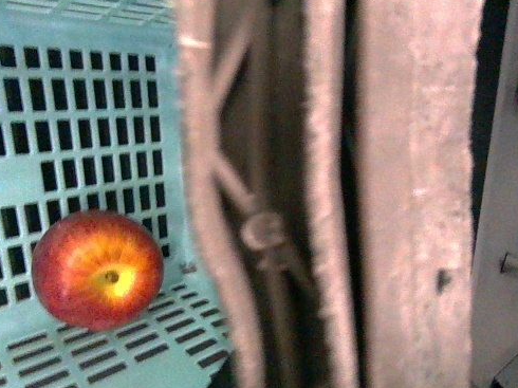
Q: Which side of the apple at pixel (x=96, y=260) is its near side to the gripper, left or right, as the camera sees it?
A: Right.
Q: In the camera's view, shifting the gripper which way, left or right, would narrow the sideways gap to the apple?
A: Left.
